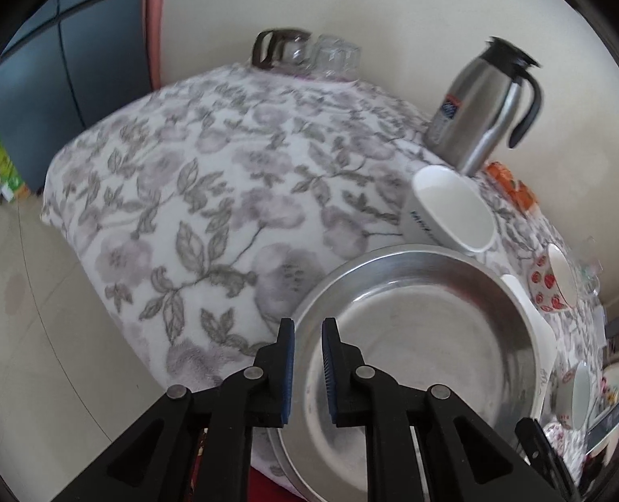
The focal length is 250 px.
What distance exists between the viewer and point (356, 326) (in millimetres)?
154

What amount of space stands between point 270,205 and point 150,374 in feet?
0.640

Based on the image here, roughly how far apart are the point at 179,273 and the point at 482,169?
53.6 cm

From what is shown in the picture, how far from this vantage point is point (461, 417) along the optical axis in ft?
0.162

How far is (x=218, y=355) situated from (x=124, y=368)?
0.087 meters

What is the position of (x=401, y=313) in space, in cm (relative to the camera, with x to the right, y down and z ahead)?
(6.4, 4.2, 15.9)

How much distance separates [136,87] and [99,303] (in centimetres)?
134.8

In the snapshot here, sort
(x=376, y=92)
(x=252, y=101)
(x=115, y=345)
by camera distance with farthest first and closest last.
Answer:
(x=376, y=92) > (x=252, y=101) > (x=115, y=345)

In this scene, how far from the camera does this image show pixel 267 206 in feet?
0.815

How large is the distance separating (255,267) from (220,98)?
13.40 inches

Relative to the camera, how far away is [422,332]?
0.504ft

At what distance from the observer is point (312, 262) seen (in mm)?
225

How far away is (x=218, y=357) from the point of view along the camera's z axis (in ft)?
0.548

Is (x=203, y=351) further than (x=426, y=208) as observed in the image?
No

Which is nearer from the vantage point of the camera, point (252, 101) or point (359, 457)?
point (359, 457)

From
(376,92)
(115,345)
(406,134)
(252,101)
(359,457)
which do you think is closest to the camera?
(359,457)

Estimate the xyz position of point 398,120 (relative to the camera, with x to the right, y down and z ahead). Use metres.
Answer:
(0.176, -0.260, 0.421)

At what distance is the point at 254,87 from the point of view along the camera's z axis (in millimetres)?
400

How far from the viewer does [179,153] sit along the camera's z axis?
0.271 metres

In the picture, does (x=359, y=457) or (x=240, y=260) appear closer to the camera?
(x=359, y=457)

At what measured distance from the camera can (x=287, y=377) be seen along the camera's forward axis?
7.6 cm

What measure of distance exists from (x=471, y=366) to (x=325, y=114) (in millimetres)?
405

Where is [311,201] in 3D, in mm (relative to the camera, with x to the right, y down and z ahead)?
(2, -53, 262)
